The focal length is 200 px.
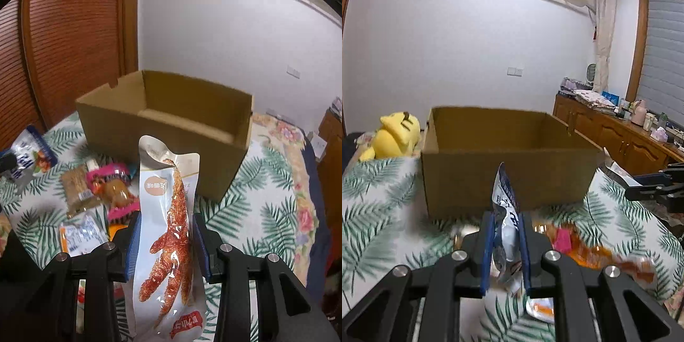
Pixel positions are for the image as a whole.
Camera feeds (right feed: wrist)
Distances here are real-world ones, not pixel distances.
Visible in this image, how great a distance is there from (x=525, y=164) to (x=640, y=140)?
1389mm

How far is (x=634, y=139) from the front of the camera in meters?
1.303

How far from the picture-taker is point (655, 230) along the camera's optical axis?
332mm

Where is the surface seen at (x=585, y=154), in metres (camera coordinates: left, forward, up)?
(-0.123, 0.314, 0.028)

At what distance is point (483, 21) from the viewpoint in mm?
1506

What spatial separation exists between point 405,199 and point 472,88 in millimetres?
1829

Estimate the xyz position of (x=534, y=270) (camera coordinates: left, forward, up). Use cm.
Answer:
(-0.9, 7.2, -4.1)

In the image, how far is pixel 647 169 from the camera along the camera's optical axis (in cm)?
121.2

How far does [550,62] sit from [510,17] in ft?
2.297

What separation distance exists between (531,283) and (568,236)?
0.216m

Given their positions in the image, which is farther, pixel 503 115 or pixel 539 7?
pixel 539 7

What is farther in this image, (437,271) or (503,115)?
(503,115)

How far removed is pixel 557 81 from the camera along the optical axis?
7.051 feet

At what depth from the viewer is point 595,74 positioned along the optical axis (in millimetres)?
1856

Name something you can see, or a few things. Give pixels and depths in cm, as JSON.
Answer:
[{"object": "yellow plush toy", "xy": [397, 135], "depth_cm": 78.1}, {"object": "blue-and-white snack packet", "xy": [507, 208], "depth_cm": 12.8}, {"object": "cardboard box", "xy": [552, 177], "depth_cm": 31.6}]

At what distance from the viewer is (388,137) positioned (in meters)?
0.757

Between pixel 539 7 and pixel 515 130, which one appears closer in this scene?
pixel 515 130

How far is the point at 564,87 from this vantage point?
6.943 feet
